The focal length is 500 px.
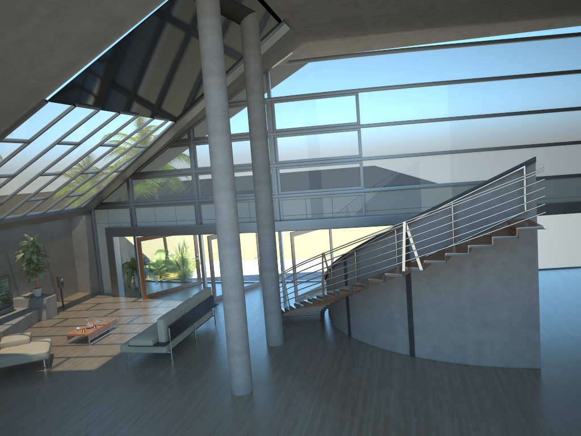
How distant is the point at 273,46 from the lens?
12.7m

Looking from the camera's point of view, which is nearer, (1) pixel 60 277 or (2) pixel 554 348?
(2) pixel 554 348

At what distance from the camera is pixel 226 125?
8.14 metres

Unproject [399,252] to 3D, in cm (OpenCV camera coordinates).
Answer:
(207, 66, 955)

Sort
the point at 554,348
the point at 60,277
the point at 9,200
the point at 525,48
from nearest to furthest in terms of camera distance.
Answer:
1. the point at 554,348
2. the point at 9,200
3. the point at 525,48
4. the point at 60,277

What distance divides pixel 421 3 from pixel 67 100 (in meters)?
7.62

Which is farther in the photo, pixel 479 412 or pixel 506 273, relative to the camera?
pixel 506 273

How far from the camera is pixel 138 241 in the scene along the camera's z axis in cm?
1560

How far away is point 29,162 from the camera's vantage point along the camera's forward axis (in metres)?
10.6

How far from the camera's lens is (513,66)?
1347 centimetres

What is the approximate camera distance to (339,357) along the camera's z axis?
985 cm

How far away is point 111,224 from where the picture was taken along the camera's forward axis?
54.3 ft

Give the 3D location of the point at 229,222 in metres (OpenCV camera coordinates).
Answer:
(-1.00, 0.08, 8.24)

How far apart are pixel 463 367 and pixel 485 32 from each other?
9665mm

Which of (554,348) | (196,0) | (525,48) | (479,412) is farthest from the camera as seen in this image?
(525,48)

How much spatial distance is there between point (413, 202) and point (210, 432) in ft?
28.8

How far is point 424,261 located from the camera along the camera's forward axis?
803cm

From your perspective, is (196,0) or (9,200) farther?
(9,200)

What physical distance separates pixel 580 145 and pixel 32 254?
15.5 metres

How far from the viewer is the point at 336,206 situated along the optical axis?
1423cm

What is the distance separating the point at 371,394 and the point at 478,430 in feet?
5.91

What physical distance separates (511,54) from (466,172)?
3.32 meters

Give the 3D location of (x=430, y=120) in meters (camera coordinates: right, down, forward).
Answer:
(3.81, -2.64, 13.64)
